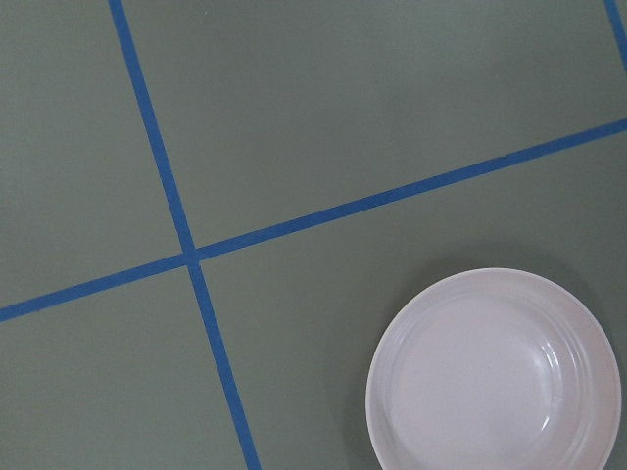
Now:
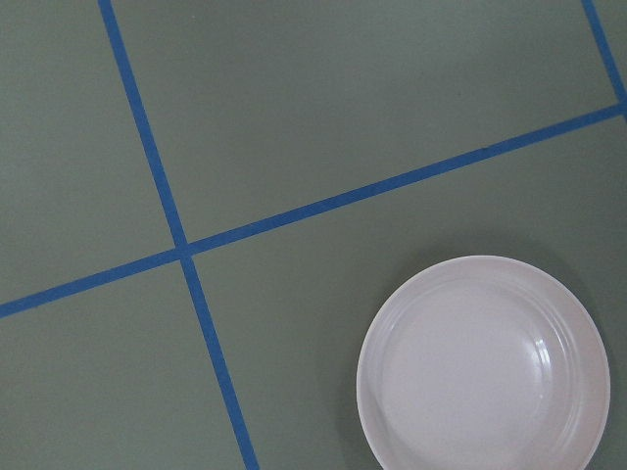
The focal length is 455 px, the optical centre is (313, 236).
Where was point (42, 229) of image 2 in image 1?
[45, 231]
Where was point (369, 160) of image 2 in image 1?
[383, 166]
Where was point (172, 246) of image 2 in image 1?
[180, 251]
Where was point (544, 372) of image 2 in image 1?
[554, 386]
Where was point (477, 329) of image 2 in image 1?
[488, 342]
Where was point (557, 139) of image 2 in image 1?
[576, 149]
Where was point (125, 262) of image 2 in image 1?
[131, 267]
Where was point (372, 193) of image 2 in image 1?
[385, 200]
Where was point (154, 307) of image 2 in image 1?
[160, 314]
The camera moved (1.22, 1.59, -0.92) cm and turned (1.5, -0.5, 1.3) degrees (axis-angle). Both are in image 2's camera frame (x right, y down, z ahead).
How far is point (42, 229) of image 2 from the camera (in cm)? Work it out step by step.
Same point in image 1: (45, 231)
Lens distortion: small
With the camera's turn undone = (45, 231) rotated by (-1.5, 0.5, -1.3) degrees = (50, 249)
Disparity in y = 249 - 229 = 20 px
Pixels from centre = 249 - 236 = 13 px
Depth = (focal length * move down - pixels from centre * move ahead) / disparity = (455 * 1.59 - 13 * (-0.92)) / 20 = (723.45 - (-11.96)) / 20 = 735.41 / 20 = 36.8 cm
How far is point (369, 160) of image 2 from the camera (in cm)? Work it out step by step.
Same point in image 1: (383, 166)
Lens distortion: small
With the camera's turn undone = (383, 166) rotated by (-1.5, 0.5, -1.3) degrees = (385, 176)
Disparity in x = 385 - 369 = 16 px
Pixels from centre = 385 - 313 = 72 px
Depth = (focal length * move right - pixels from centre * move ahead) / disparity = (455 * 1.22 - 72 * (-0.92)) / 16 = (555.1 - (-66.24)) / 16 = 621.34 / 16 = 38.8 cm
